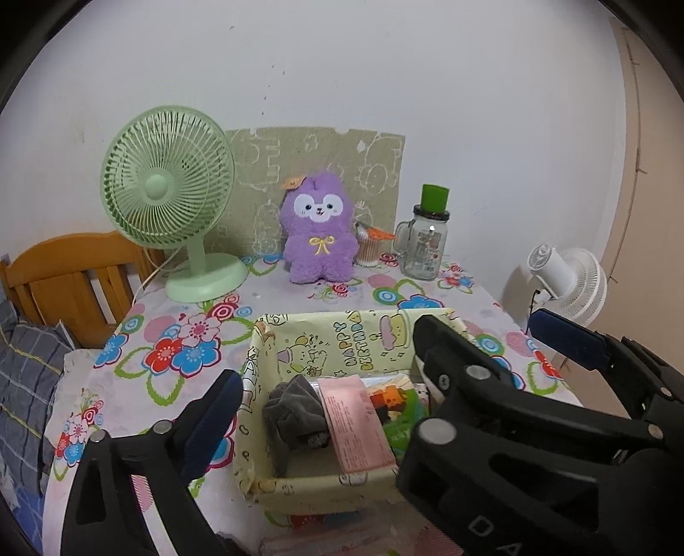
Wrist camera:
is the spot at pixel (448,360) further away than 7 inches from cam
nope
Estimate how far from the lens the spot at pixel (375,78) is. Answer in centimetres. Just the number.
40.1
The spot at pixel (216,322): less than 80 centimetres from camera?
yep
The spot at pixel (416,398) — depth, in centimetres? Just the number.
20.4
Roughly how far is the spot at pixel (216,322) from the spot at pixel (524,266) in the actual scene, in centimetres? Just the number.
89.5
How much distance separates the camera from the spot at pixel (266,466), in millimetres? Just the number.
142
